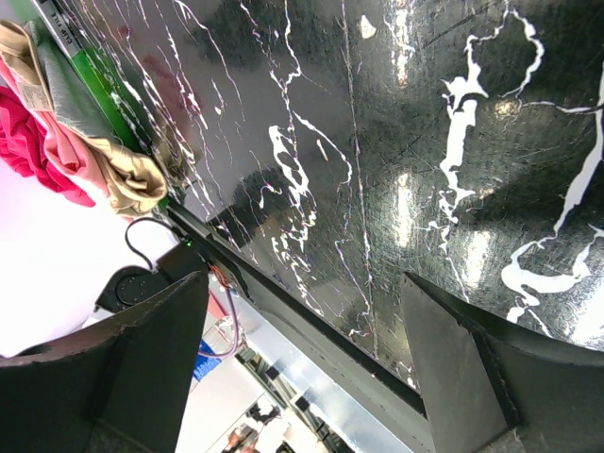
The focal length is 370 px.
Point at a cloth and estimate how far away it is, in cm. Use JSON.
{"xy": [22, 132], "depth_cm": 46.7}
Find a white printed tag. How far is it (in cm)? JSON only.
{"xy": [34, 98], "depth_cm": 39.8}
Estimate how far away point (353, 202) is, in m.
0.181
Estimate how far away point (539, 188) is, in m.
0.105
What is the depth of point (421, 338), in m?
0.121
